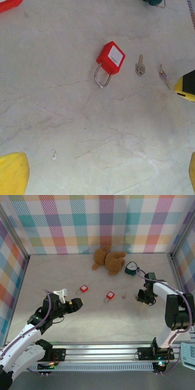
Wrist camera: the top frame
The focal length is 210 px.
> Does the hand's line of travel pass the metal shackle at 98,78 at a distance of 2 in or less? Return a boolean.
false
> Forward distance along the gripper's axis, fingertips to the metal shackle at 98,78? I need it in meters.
The metal shackle at 98,78 is 0.241 m ahead.
